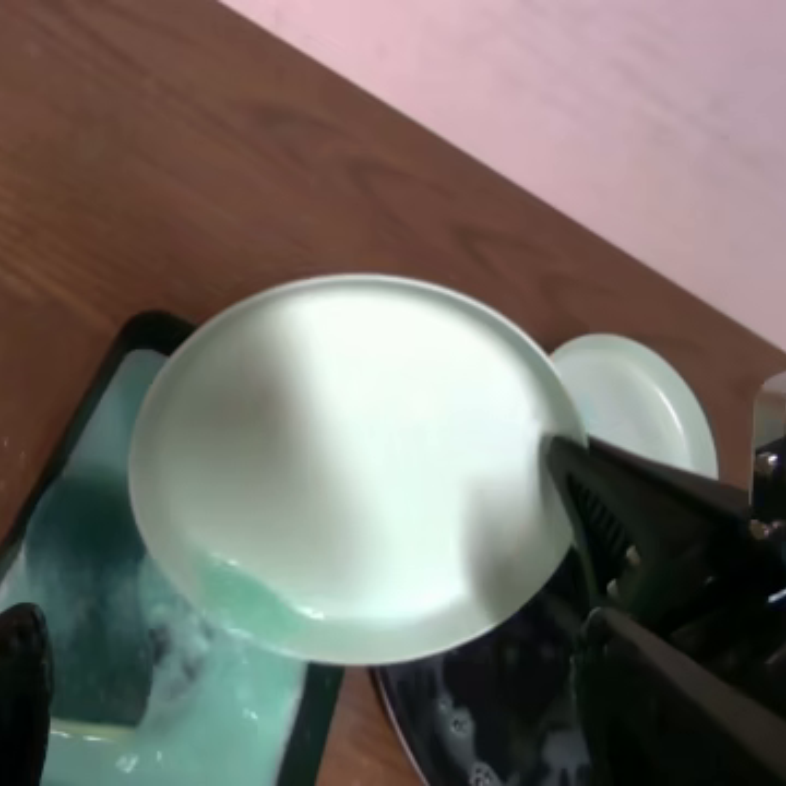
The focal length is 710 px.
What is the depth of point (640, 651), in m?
0.080
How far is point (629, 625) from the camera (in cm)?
8.6
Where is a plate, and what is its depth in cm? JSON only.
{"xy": [350, 520], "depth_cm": 30.4}
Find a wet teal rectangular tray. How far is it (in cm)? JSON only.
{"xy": [186, 708], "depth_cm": 36.7}
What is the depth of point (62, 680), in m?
0.343
